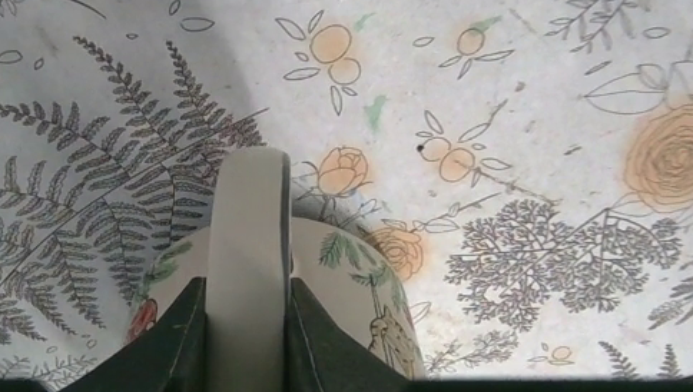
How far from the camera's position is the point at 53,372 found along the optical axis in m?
0.239

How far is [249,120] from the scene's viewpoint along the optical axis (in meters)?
0.199

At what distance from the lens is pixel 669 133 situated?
22.2 cm

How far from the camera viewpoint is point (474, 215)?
8.96 inches

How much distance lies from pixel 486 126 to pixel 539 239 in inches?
2.05

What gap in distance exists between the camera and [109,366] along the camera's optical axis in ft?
0.277

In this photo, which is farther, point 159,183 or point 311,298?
point 159,183

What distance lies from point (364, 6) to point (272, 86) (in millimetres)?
37

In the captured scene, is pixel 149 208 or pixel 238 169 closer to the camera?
pixel 238 169

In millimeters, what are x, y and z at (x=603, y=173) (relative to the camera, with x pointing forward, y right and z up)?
(226, 87, 8)

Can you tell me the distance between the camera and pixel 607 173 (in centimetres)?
22.6

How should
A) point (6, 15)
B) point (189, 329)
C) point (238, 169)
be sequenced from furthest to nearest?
point (6, 15) → point (238, 169) → point (189, 329)

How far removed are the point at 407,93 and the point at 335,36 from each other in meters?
0.030

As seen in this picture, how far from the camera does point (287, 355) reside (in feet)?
0.334

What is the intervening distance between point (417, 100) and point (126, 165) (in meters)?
0.098

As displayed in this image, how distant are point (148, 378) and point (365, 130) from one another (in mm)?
138

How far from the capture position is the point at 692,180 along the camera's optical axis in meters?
0.232

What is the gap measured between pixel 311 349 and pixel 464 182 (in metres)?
0.136

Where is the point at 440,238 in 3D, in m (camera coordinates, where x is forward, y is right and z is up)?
(0.230, 0.033, -0.015)

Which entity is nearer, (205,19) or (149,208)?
(205,19)

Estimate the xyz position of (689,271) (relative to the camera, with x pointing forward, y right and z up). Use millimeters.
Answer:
(252, 129, -29)

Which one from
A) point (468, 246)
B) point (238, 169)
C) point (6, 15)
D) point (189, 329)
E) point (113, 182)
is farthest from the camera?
point (468, 246)

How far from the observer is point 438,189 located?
0.220 m
